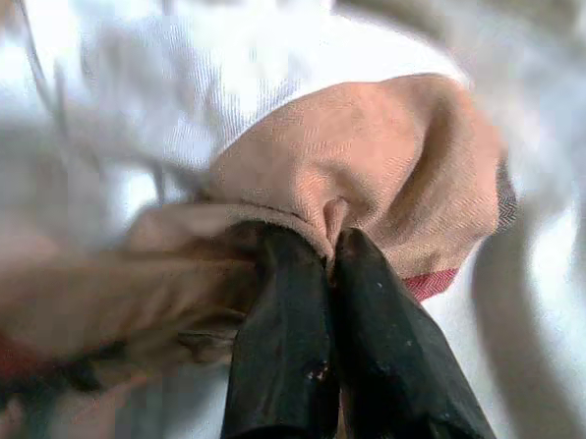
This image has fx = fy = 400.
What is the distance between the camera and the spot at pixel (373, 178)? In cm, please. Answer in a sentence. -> The z-distance from the camera to the spot at pixel (373, 178) is 9.5 cm.
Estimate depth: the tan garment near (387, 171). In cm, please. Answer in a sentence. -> The scene depth at the tan garment near (387, 171) is 9.7 cm.
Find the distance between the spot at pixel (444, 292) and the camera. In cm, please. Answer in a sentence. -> Along the camera's viewing axis, the spot at pixel (444, 292) is 11.5 cm out.
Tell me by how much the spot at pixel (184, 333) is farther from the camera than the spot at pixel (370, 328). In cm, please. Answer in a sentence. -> How much farther the spot at pixel (184, 333) is than the spot at pixel (370, 328) from the camera: 4.2 cm.
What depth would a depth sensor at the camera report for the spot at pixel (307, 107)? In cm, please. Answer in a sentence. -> The camera is separated from the spot at pixel (307, 107) by 9.4 cm.
